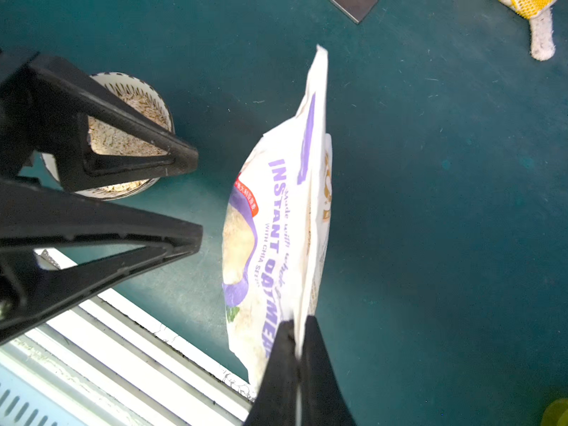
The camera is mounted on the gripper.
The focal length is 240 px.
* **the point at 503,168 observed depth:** 31.9 cm.
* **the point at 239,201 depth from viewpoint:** 15.5 cm.
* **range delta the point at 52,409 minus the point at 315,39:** -6.9 cm.
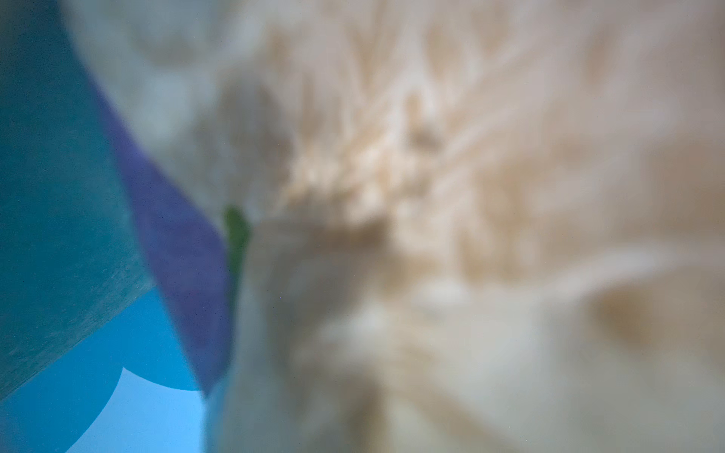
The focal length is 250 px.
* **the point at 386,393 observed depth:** 6.8 cm.
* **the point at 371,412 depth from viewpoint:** 6.5 cm.
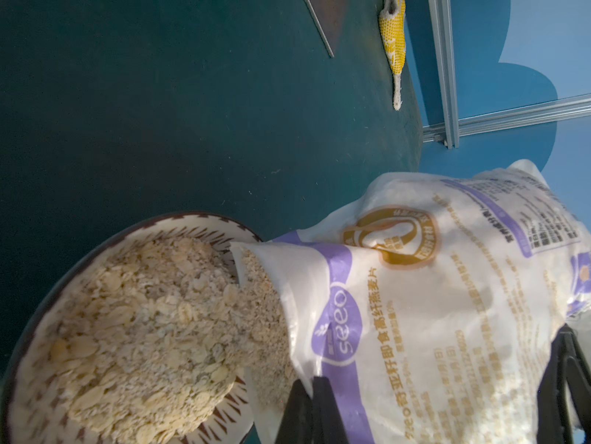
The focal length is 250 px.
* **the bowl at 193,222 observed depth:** 10.7 cm.
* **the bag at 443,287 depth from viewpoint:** 9.2 cm.
